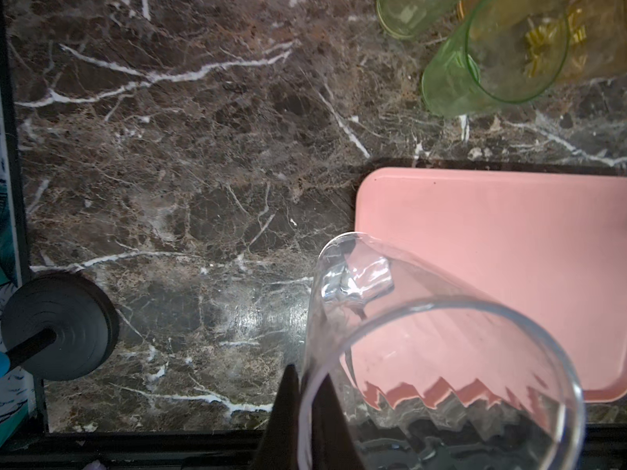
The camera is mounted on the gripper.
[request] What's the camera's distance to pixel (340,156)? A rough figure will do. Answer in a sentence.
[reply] It's roughly 29 centimeters from the lens.
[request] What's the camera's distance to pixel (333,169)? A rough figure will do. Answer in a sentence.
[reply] It's roughly 30 centimeters from the lens.
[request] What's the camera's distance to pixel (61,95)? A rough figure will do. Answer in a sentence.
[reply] It's roughly 26 centimeters from the lens.
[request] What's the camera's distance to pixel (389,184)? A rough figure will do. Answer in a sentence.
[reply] It's roughly 30 centimeters from the lens.
